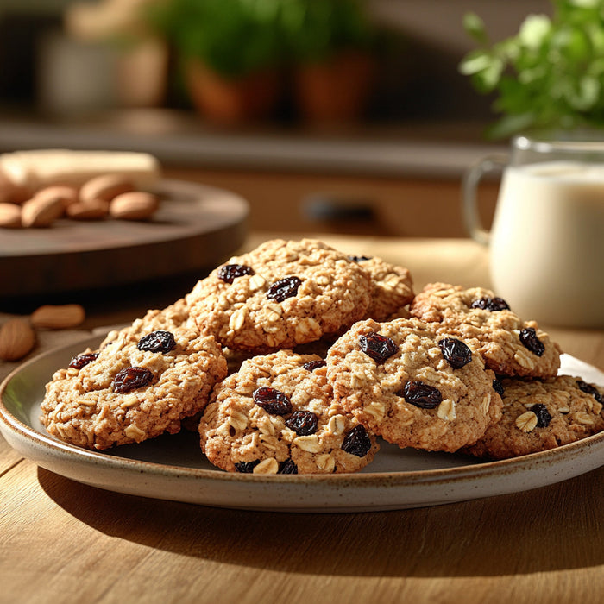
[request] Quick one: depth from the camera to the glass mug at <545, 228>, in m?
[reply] 0.664
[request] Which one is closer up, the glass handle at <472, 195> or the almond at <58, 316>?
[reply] almond
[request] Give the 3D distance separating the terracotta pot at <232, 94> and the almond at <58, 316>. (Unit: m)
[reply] 0.822
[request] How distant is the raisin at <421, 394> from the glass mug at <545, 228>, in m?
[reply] 0.227
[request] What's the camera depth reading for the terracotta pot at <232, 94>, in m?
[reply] 1.430
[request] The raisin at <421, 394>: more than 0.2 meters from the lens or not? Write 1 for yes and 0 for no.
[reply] 1
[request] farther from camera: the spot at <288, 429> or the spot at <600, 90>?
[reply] spot at <600, 90>
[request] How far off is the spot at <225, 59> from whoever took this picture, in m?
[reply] 1.406
